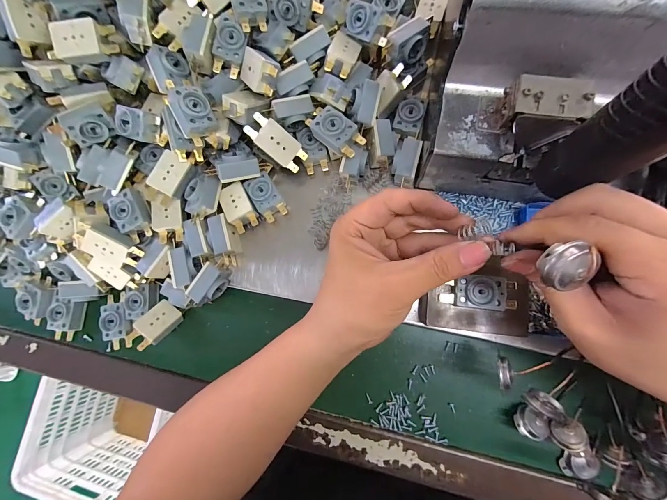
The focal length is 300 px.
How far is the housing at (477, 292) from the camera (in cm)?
24.0
